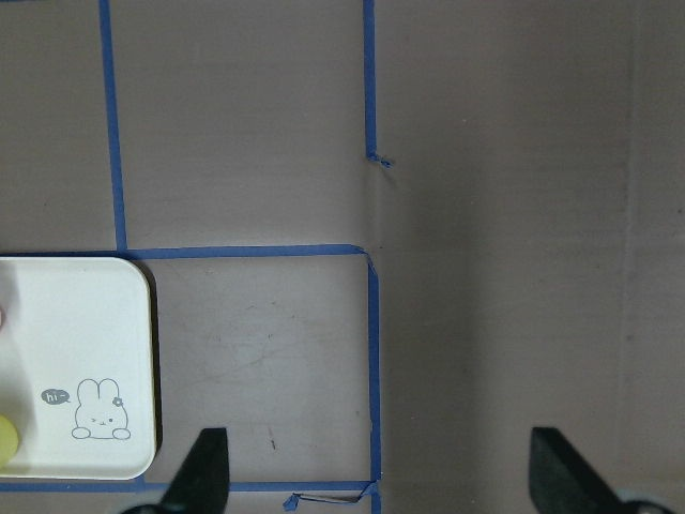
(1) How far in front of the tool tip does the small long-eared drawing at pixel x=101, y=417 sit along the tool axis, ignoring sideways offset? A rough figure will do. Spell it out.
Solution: thirty-two centimetres
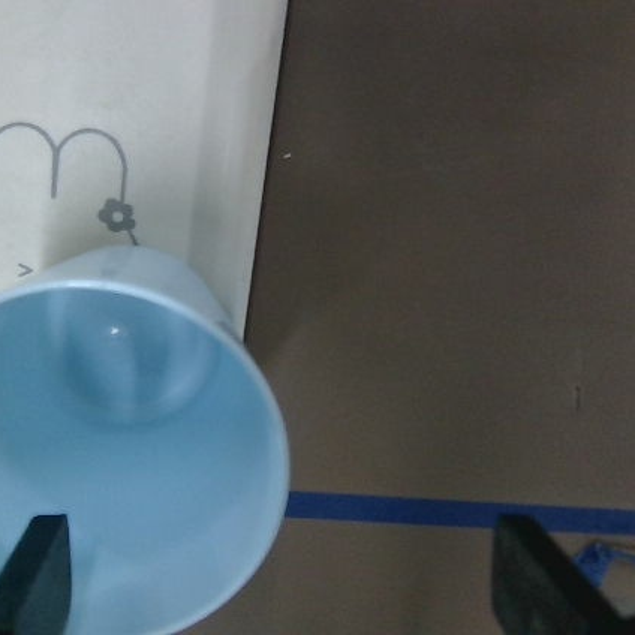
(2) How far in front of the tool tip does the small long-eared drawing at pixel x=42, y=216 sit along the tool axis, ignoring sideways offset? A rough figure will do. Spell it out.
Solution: five centimetres
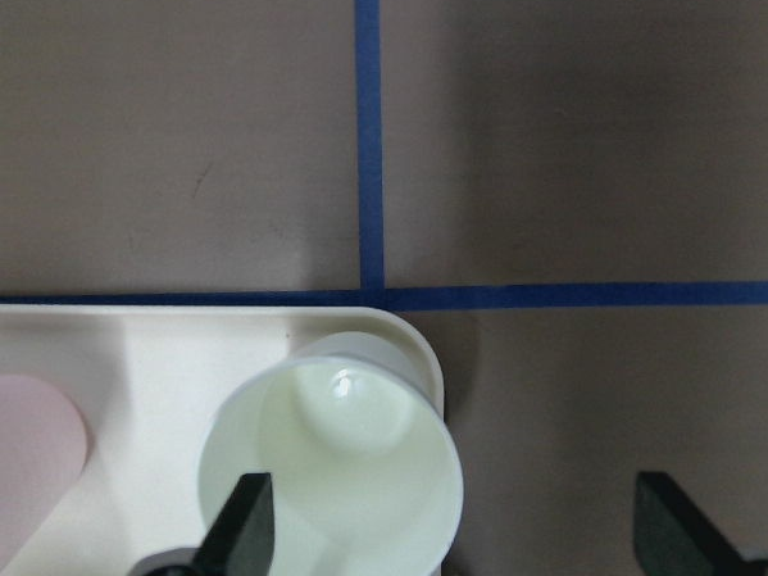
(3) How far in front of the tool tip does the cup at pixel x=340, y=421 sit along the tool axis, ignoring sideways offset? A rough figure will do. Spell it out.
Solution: seven centimetres
